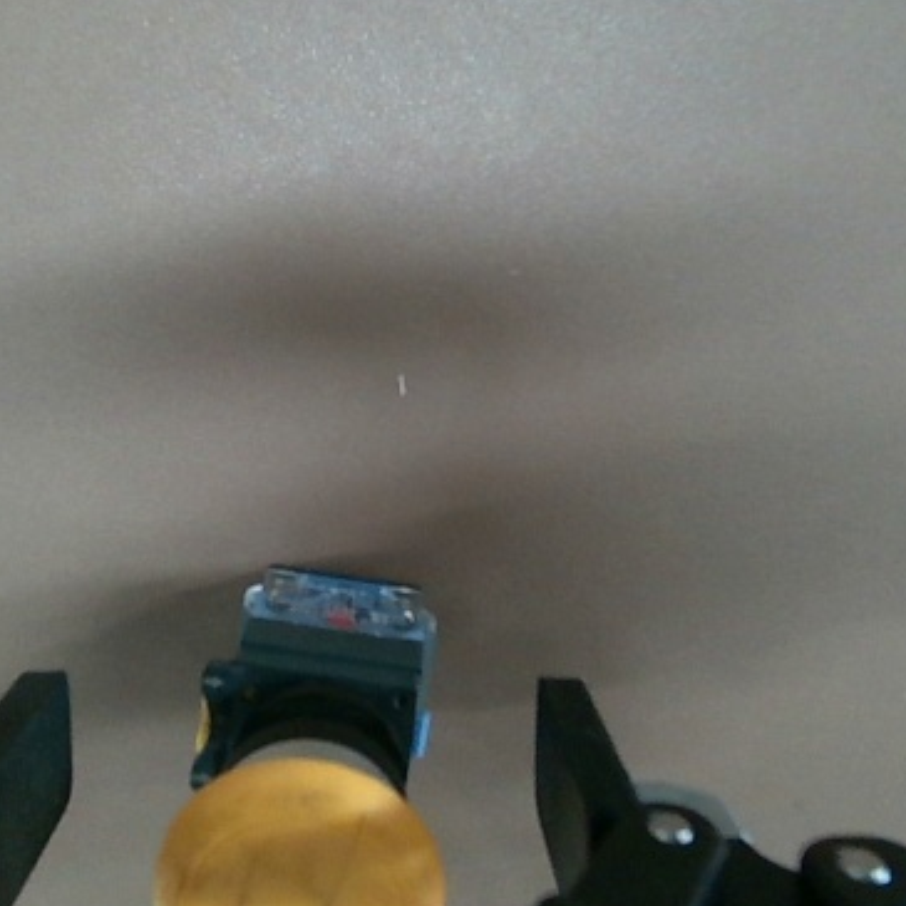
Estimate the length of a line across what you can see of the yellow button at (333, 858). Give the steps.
Physical size ≈ 3.6 cm
Edge pixels: (160, 858), (440, 858)
Apparent size = 440 - 160 = 280 px
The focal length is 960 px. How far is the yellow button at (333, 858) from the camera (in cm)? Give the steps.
Distance = focal length * physical size / apparent size = 960 * 3.6 / 280 = 12.3 cm
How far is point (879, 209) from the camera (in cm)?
18.3
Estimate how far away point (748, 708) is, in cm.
20.0
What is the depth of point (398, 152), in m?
0.184
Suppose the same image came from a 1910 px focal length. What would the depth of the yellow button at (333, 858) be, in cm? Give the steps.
Distance = focal length * physical size / apparent size = 1910 * 3.6 / 280 = 24.6 cm
